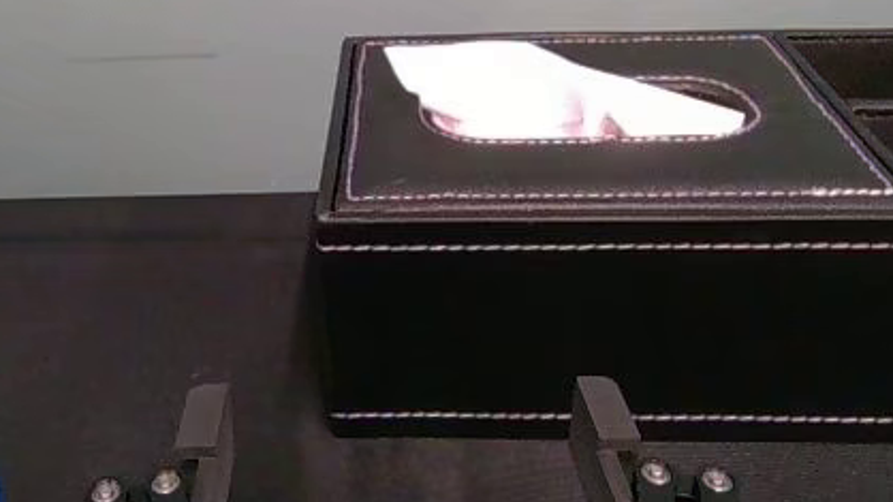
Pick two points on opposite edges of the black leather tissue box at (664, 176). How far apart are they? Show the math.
Actual size ≈ 15.0 cm
Opposite edges: (664, 35), (664, 436)
Apparent size = 436 − 35 = 401 px
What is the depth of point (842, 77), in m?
0.339
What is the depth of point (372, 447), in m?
0.290
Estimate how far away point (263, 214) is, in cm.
40.6
